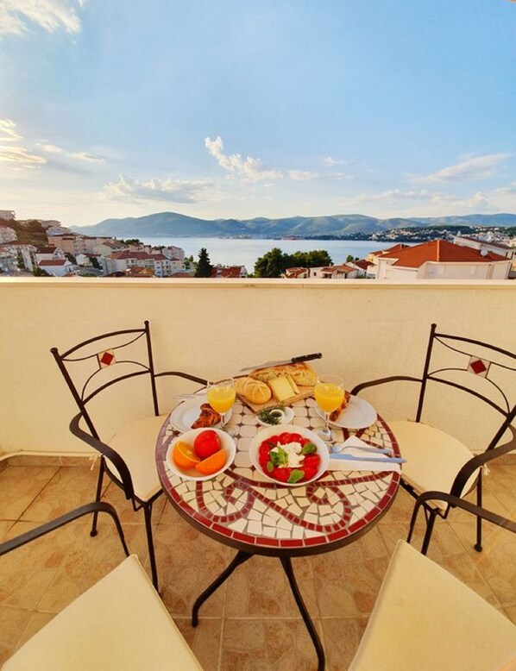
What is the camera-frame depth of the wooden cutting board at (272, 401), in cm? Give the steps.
Opposite edges: (241, 402), (312, 395)
True size across the line of sight ≈ 28.0 cm
Size in pixels = √((312 − 241)² + (402 − 395)²) = 71 px
Focal length ≈ 290 px
Distance = focal length × true size / size in pixels = 290 × 28.0 / 71 = 114.4 cm
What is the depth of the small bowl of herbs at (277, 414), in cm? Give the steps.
Opposite edges: (256, 417), (294, 413)
True size across the line of sight ≈ 13.2 cm
Size in pixels = √((294 − 256)² + (417 − 413)²) = 38 px
Distance = focal length × true size / size in pixels = 290 × 13.2 / 38 = 100.7 cm
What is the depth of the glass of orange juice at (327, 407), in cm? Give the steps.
Opposite edges: (329, 380), (329, 440)
True size across the line of sight ≈ 20.6 cm
Size in pixels = 440 − 380 = 60 px
Distance = focal length × true size / size in pixels = 290 × 20.6 / 60 = 99.6 cm
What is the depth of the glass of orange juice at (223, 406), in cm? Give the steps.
Opposite edges: (218, 382), (224, 426)
True size across the line of sight ≈ 15.3 cm
Size in pixels = √((224 − 218)² + (426 − 382)²) = 44 px
Distance = focal length × true size / size in pixels = 290 × 15.3 / 44 = 100.8 cm
